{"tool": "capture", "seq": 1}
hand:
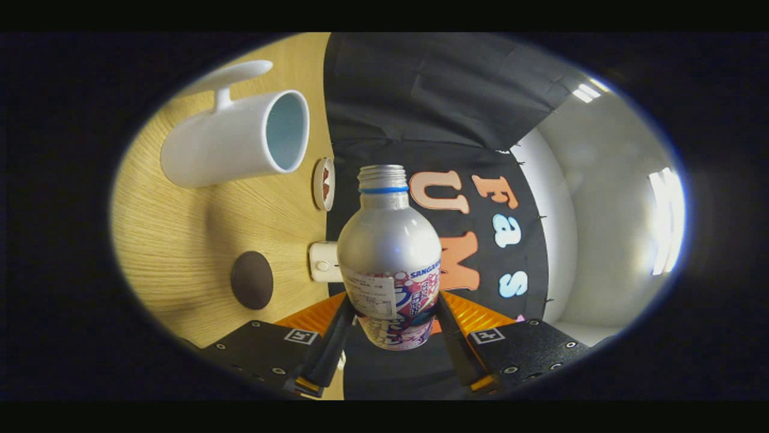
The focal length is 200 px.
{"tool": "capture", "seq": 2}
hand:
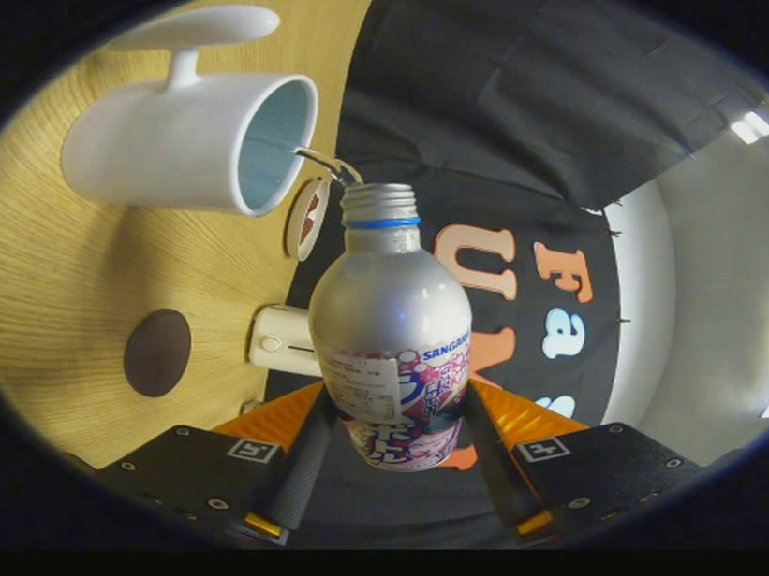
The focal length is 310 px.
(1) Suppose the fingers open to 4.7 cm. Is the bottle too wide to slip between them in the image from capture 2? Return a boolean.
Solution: True
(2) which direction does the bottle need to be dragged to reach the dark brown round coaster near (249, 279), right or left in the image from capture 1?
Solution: Left
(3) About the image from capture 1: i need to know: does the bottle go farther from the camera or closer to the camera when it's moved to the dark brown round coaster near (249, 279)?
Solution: Farther
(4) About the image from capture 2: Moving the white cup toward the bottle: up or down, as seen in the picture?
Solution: Down
